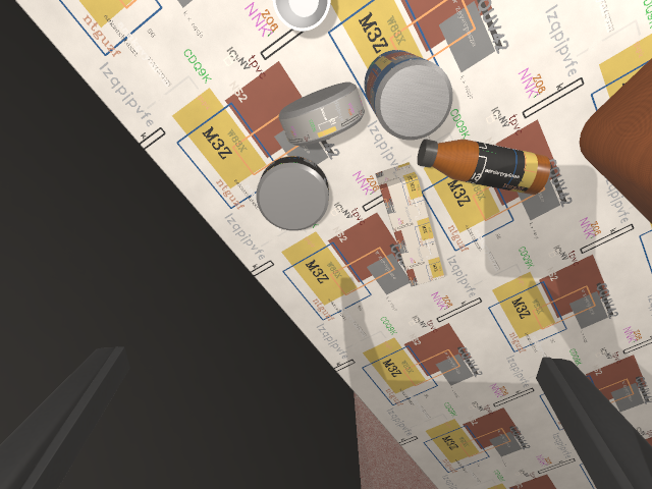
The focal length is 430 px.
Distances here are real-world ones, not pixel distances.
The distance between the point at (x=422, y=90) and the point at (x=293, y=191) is 19.0 cm.
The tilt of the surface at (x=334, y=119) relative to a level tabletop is 18 deg.
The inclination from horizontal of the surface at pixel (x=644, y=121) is 90 deg.
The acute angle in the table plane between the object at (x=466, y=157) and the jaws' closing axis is 11 deg.
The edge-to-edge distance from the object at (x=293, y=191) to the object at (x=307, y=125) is 2.7 cm.
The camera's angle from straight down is 28 deg.
